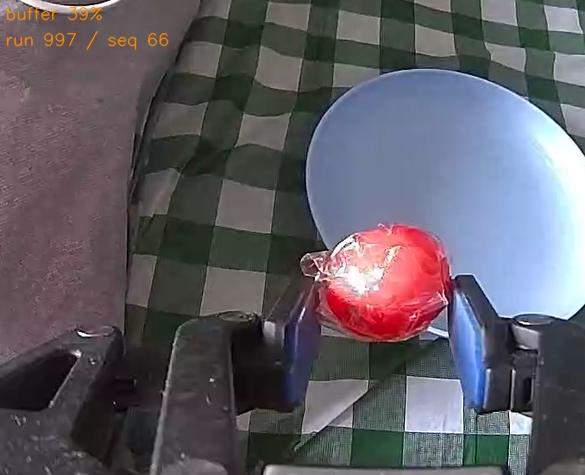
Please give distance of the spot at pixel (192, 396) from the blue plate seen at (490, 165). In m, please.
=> 0.356
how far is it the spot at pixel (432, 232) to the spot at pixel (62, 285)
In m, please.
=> 0.216
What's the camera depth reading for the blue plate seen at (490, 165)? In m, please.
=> 0.401
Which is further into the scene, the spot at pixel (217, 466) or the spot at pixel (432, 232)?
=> spot at pixel (432, 232)
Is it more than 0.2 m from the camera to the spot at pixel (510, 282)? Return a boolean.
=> True
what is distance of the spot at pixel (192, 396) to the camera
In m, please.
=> 0.082
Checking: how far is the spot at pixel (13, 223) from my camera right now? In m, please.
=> 0.231
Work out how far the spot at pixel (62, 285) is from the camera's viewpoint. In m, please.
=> 0.257
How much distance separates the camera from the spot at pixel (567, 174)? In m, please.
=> 0.393
